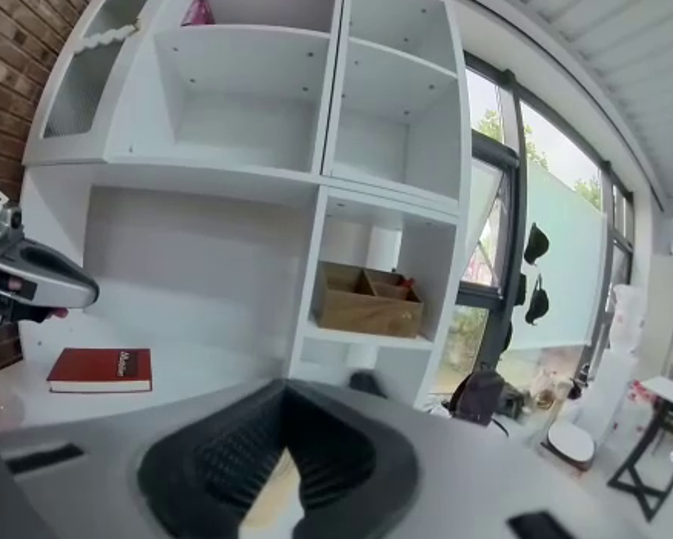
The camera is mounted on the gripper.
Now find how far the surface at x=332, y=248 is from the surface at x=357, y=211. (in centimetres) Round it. about 26 centimetres
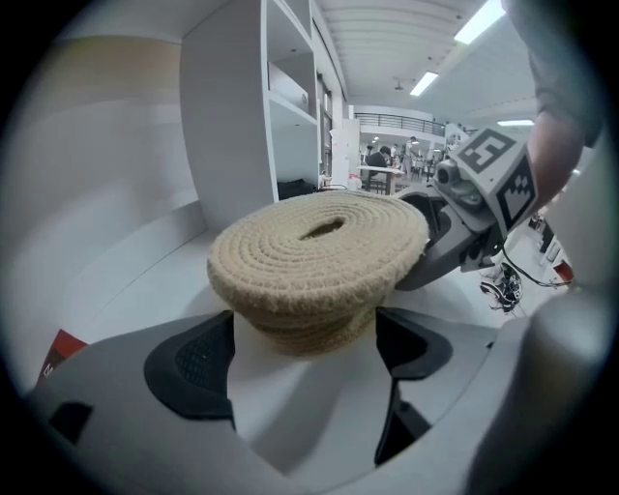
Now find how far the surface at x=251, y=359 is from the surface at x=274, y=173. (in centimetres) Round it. about 24 centimetres
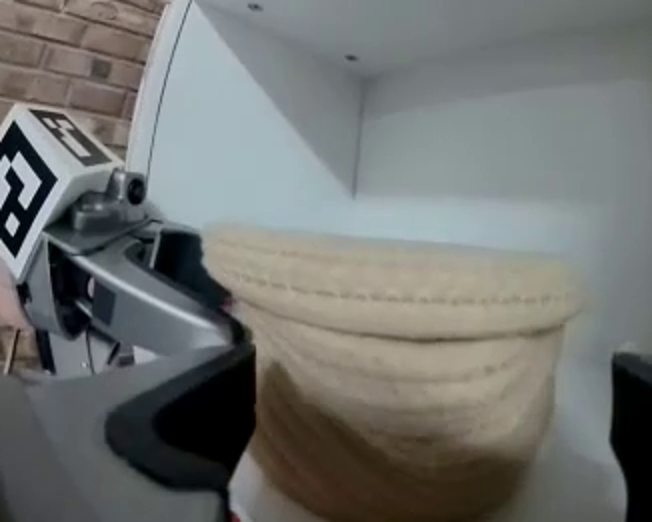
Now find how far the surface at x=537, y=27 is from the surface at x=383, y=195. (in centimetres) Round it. about 25 centimetres
